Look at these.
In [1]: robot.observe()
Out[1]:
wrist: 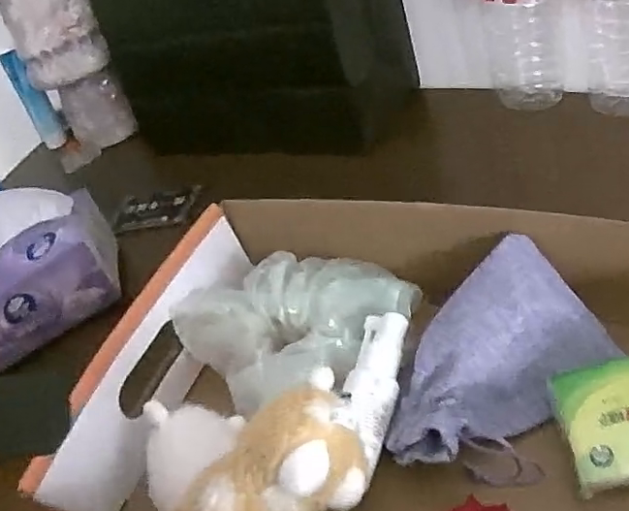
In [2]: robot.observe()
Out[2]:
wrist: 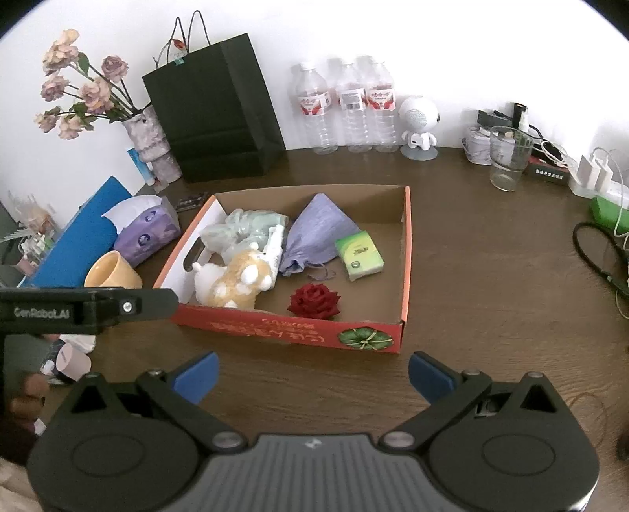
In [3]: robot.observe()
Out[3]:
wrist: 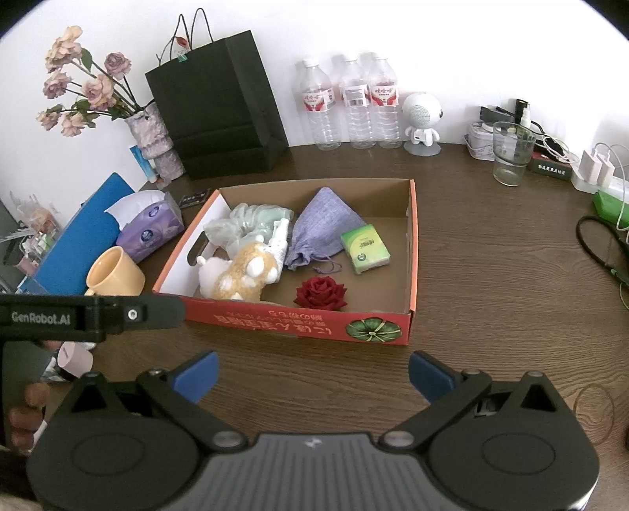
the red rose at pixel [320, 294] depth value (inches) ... 13.5
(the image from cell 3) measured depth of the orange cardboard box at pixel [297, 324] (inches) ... 12.8
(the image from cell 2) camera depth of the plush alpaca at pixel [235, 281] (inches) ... 13.8
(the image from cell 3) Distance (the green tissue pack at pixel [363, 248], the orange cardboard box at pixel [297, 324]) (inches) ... 5.6
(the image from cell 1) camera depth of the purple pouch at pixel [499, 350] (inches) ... 13.8
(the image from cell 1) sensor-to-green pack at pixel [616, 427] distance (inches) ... 12.4
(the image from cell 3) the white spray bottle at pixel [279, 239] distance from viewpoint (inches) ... 16.2
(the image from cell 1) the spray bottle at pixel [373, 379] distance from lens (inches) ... 14.2
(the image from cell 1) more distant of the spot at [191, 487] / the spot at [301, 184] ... spot at [301, 184]
